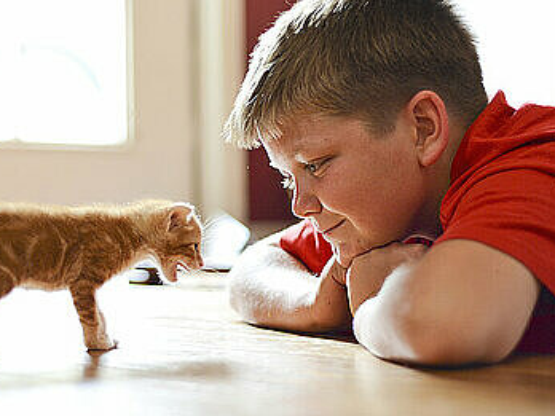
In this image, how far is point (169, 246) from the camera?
1082 mm

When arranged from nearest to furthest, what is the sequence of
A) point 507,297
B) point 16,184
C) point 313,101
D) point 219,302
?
point 507,297 → point 313,101 → point 219,302 → point 16,184

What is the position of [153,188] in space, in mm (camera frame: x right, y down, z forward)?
(-487, -75, 3811)

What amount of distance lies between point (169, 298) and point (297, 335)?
67 centimetres

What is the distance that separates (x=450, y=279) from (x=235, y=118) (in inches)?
15.7

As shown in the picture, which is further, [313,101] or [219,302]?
[219,302]

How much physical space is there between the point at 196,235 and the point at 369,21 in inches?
12.5

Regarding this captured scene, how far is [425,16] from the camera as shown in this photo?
1.14 metres

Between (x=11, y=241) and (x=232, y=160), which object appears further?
(x=232, y=160)

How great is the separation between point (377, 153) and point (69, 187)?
8.57 feet

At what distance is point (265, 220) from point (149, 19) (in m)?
0.93

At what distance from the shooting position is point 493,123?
1110 millimetres

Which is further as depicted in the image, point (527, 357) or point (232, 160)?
point (232, 160)

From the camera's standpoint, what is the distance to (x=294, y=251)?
4.72ft

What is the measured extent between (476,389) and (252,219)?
10.3 ft

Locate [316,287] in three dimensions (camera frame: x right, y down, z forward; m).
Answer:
(0.05, 0.10, 1.25)

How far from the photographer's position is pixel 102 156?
12.0 ft

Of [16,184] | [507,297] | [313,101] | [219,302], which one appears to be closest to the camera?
[507,297]

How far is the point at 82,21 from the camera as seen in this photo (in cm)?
366

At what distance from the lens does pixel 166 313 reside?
5.17 feet

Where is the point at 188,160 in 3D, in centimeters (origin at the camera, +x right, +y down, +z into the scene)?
(-36, -20, 397)

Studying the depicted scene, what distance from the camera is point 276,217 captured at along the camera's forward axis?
13.1ft

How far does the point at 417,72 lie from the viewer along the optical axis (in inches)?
43.9
